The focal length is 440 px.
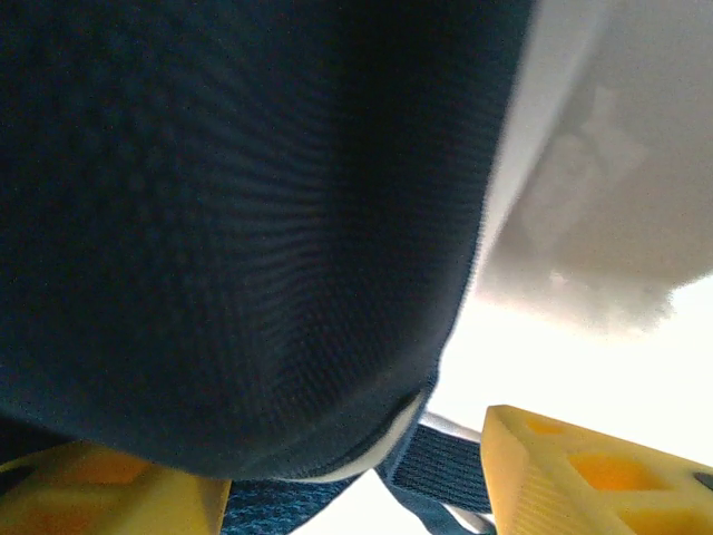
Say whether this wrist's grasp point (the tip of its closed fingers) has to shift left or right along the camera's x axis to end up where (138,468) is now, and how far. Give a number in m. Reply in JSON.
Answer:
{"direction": "left", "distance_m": 0.035}

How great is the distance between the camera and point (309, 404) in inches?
2.63

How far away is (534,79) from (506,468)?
0.07m

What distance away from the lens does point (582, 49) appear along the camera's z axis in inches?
2.56

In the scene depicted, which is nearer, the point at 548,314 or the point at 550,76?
the point at 550,76

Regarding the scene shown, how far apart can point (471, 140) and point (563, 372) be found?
75mm

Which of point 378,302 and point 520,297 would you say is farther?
point 520,297

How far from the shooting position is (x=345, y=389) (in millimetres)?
72

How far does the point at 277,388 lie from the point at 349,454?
0.03 metres

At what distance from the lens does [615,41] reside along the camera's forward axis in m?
0.06

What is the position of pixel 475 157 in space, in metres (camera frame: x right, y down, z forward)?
(0.019, -0.018, 0.070)

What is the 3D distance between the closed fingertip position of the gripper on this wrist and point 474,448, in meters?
0.08

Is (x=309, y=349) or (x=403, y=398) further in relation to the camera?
(x=403, y=398)

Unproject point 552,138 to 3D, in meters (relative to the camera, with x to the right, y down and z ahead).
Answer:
(0.034, -0.022, 0.076)

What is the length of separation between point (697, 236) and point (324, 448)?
7.3 centimetres

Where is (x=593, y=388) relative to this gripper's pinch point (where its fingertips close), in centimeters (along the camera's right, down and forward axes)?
(6.0, -0.3, 1.8)

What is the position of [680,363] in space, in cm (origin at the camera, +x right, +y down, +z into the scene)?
(7.0, 2.1, 9.3)

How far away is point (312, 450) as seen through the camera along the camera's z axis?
74 mm

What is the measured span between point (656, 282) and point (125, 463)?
0.10 m

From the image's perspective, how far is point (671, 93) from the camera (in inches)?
2.46

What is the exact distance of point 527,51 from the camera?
0.07 meters

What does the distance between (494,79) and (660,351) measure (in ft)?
0.23

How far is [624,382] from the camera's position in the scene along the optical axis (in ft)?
0.34

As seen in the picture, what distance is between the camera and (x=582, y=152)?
2.93 inches

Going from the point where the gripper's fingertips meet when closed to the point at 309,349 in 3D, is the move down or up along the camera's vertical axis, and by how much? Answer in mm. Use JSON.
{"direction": "up", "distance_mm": 21}
